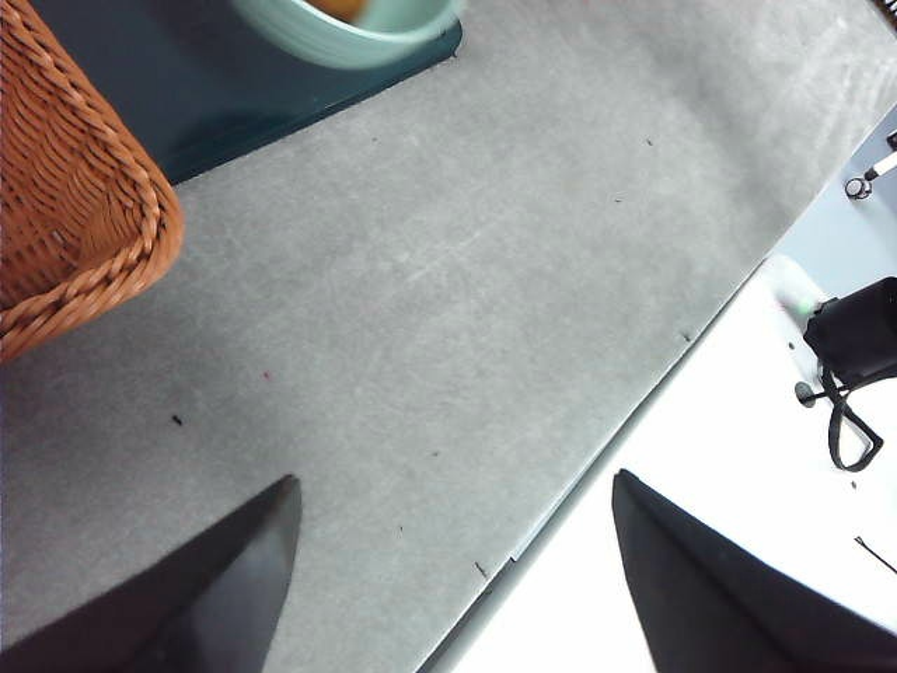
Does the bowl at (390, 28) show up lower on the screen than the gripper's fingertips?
Nope
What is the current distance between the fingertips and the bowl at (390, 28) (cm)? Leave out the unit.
29.0
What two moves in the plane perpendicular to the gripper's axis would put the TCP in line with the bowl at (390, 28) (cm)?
3.7 left, 10.5 up
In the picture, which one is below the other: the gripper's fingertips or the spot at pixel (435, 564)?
The spot at pixel (435, 564)
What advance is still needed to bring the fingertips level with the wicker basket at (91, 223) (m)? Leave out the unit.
0.157
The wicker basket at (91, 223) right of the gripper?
Nope
